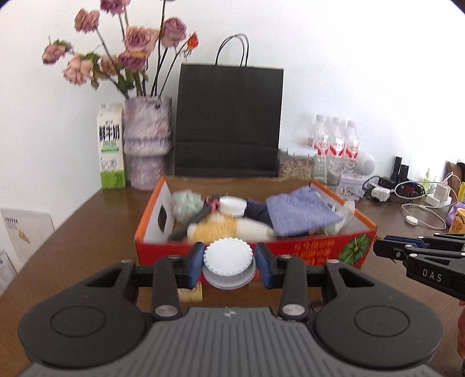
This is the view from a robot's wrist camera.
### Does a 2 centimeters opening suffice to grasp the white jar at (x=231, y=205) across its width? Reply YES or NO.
NO

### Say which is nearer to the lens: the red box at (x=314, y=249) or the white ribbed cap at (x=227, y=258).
the white ribbed cap

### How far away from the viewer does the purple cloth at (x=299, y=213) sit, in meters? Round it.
around 0.32 meters

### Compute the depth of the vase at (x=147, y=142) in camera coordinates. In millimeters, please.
around 483 millimeters

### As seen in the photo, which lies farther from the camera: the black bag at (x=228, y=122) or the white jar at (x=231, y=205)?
the black bag

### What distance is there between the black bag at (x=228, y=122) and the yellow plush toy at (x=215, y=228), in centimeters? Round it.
around 31 centimeters

